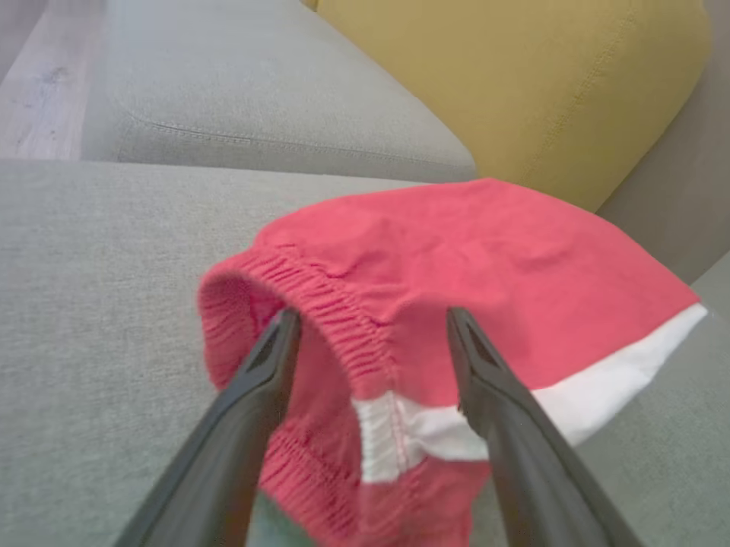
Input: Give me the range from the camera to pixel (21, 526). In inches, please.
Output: 3.8 inches.
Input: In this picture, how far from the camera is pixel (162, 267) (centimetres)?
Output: 18.3 centimetres.
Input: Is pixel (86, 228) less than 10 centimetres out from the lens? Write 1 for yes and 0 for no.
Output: 0
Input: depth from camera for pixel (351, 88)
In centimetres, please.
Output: 59.2 centimetres.
